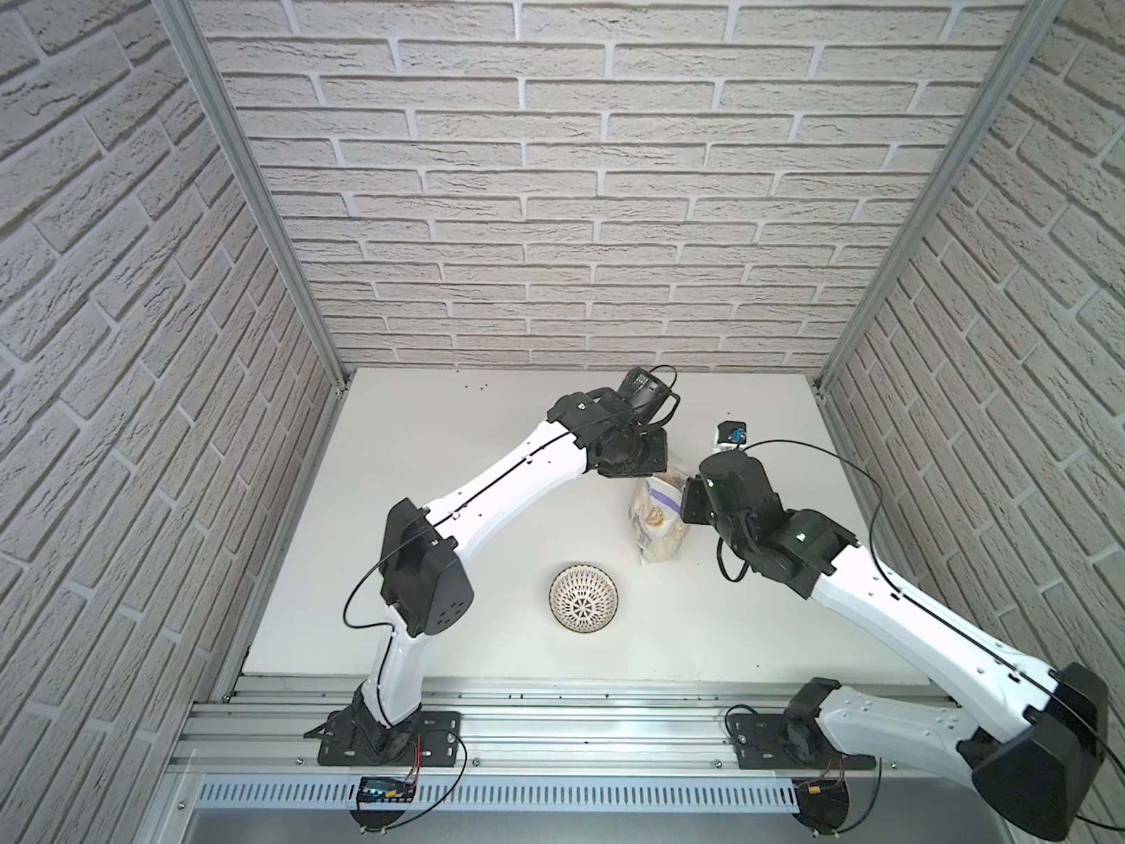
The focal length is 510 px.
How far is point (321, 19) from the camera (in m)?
0.724
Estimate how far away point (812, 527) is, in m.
0.542
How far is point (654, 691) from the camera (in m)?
1.122
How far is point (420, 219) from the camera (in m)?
0.952
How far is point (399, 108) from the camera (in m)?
0.810
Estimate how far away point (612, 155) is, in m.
0.862
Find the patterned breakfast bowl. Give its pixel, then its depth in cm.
(583, 598), 87.9 cm
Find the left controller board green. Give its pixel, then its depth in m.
(373, 790), 0.733 m
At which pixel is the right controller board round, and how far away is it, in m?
(823, 804), 0.703 m
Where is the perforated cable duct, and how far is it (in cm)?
(335, 793), 71.2 cm
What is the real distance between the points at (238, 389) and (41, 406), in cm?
34.1
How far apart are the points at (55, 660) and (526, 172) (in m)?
0.918
